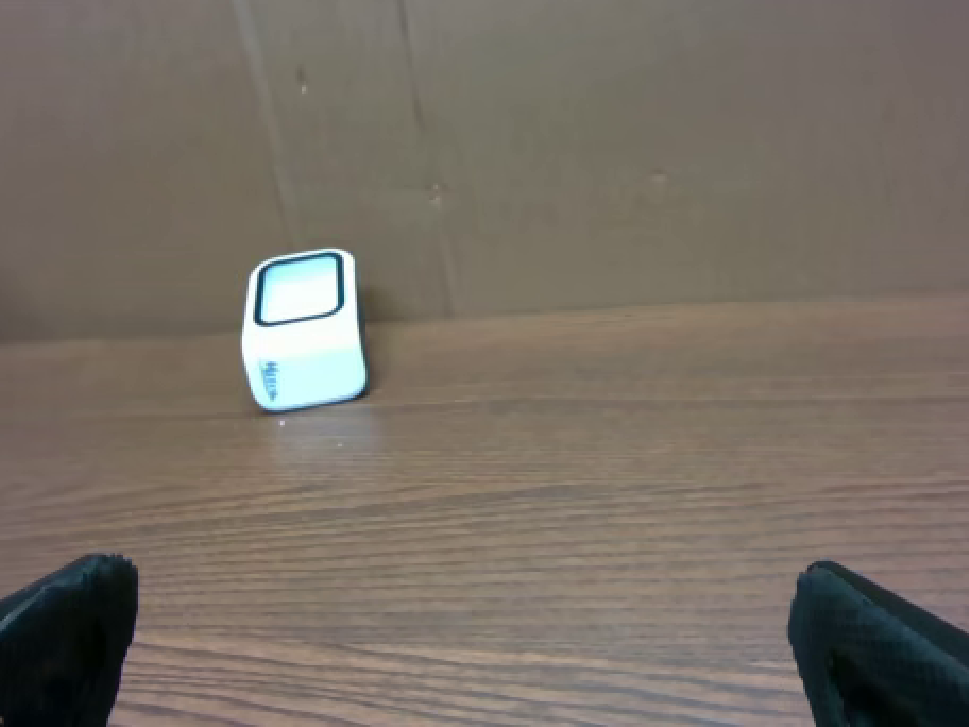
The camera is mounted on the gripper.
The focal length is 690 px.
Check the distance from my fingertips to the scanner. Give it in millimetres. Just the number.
439

